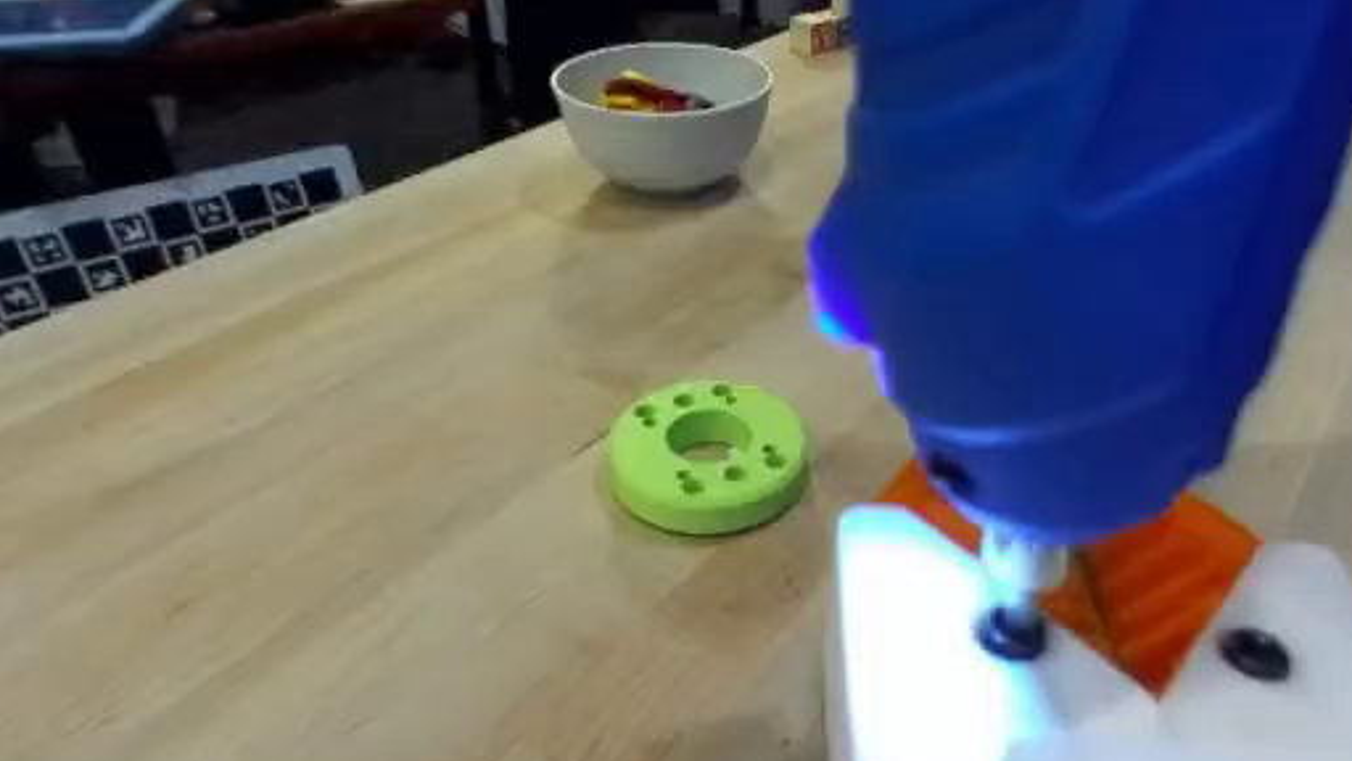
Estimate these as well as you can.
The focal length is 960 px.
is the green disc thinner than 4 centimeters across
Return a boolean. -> false
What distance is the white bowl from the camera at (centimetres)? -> approximately 62.1 centimeters
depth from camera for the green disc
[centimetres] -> approximately 44.7 centimeters
